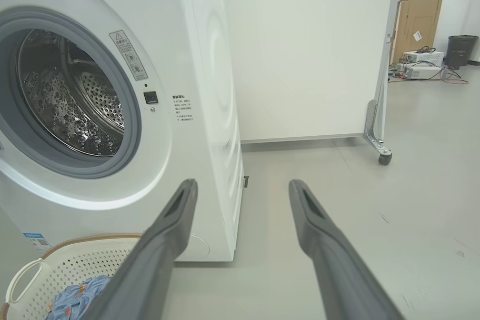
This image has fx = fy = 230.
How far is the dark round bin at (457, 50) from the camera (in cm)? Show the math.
Actual size ~ 22.6 cm
Endpoints: (447, 49), (470, 53)
Apparent size = sqrt((470 - 447)**2 + (53 - 49)**2) = 23 px
Distance from the camera = focal length * actual size / apparent size = 230 * 22.6 / 23 = 226.0 cm
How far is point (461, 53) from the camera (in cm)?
224.2
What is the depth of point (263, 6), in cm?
85.8
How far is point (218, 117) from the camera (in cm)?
51.6
